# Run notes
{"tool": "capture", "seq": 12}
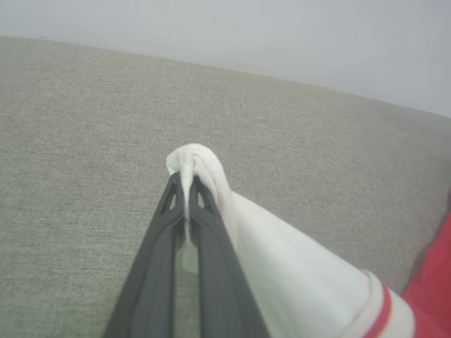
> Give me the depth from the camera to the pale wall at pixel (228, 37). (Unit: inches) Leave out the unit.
19.4
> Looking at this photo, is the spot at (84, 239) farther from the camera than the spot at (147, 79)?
nope
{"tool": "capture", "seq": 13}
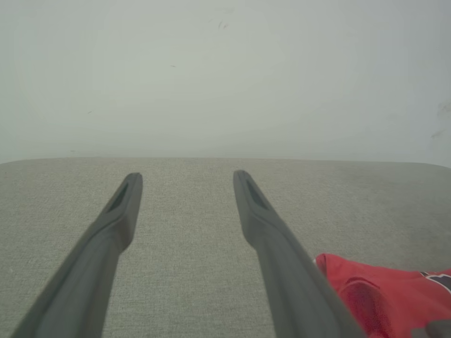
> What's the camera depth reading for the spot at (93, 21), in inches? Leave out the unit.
17.9
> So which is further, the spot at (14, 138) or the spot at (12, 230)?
spot at (14, 138)
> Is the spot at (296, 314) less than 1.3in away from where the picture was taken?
nope
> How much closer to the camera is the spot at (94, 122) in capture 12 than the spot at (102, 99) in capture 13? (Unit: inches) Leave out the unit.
13.4
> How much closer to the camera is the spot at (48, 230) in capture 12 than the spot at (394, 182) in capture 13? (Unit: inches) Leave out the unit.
13.9
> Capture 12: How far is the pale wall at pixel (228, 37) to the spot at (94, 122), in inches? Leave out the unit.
15.8
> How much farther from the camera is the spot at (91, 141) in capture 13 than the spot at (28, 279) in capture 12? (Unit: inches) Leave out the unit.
18.8
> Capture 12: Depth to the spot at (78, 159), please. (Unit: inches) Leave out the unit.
6.7
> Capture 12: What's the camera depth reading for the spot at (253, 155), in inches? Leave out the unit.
8.9
